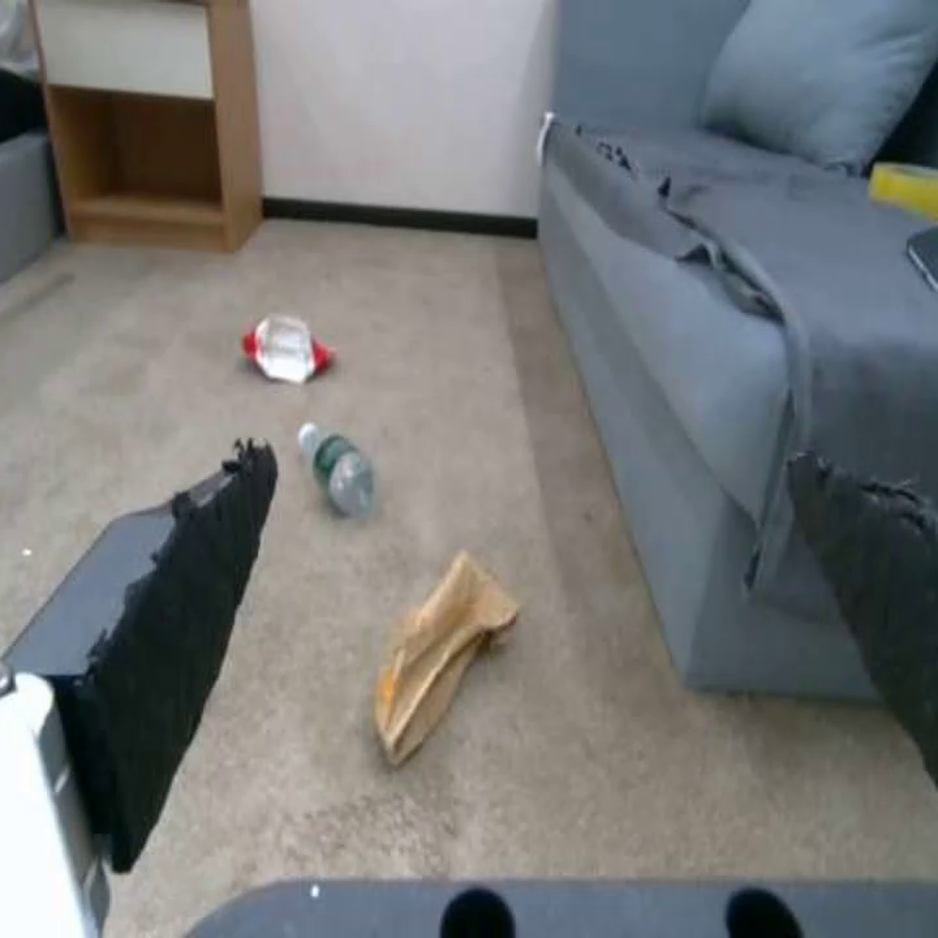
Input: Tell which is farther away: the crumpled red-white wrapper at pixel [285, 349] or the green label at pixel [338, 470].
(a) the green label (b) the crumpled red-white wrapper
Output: (b)
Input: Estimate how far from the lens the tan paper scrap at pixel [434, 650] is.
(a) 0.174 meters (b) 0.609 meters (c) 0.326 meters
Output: (b)
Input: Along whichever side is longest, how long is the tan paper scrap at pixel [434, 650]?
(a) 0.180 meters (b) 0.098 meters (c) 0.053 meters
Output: (a)
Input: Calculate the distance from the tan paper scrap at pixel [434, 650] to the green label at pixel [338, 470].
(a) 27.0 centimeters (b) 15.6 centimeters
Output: (a)
